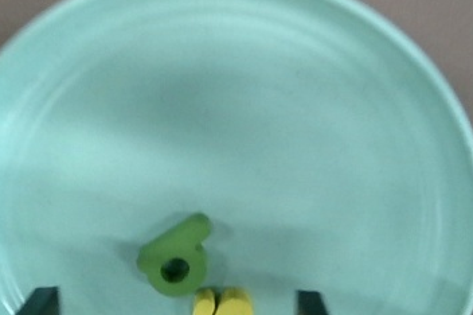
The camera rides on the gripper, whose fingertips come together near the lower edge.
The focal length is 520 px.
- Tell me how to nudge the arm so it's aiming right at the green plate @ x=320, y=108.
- 5.1 centimeters to the right, then 6.1 centimeters up
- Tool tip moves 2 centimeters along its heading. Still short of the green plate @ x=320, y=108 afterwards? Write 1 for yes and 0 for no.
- 1
